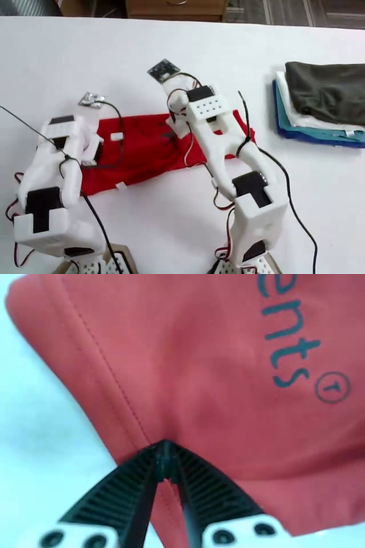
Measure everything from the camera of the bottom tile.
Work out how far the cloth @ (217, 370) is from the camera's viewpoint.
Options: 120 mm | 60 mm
120 mm
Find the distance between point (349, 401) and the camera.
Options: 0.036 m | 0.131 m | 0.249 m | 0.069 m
0.131 m
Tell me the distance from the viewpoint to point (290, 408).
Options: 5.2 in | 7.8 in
5.2 in
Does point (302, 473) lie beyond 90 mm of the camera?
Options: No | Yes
Yes
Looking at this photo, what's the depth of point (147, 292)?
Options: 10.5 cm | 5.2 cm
10.5 cm
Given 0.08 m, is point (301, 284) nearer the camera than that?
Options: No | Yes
No
